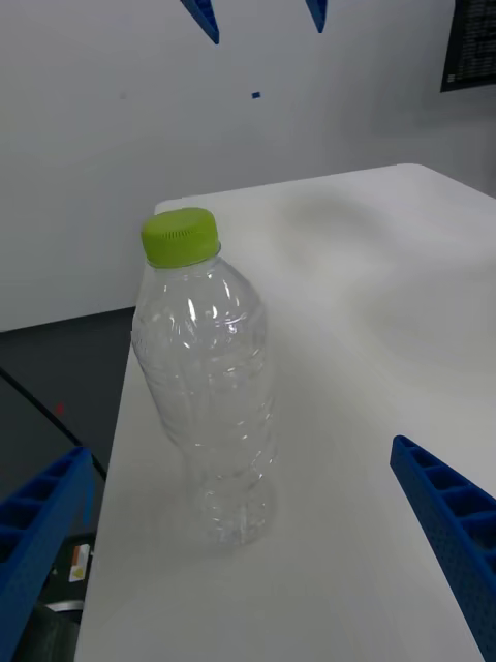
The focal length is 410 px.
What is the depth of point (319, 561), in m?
0.24
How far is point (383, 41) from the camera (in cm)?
153.7
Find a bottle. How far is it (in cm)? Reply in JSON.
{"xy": [200, 341], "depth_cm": 16.7}
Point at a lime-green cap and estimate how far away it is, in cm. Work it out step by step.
Location: (190, 235)
Edges: (144, 245), (216, 230)
Apparent size = √((216 − 144)² + (245 − 230)²) = 74 px
Actual size ≈ 2.9 cm
Depth = focal length × actual size / apparent size = 410 × 2.9 / 74 = 16.1 cm
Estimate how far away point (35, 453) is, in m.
1.36
